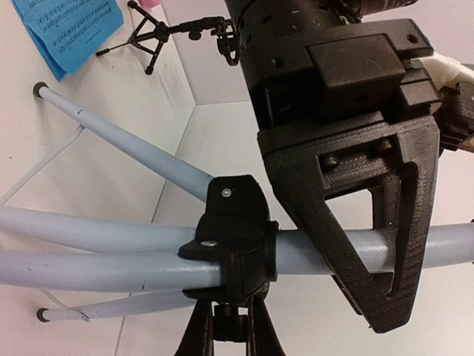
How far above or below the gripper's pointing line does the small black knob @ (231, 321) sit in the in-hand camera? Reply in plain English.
Moving 0.5 cm down aligns it.

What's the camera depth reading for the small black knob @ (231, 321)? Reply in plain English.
Approximately 9.3 cm.

